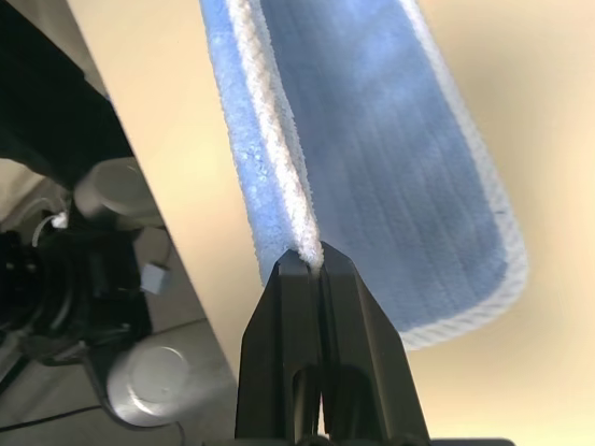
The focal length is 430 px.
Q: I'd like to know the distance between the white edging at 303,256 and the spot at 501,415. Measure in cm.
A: 13.6
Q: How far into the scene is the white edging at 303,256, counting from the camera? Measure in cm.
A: 11.6
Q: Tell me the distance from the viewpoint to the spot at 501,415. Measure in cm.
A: 18.8
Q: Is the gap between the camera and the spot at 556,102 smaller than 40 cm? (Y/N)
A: Y
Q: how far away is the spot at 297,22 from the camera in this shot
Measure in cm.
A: 25.0
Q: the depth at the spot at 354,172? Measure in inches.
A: 8.9
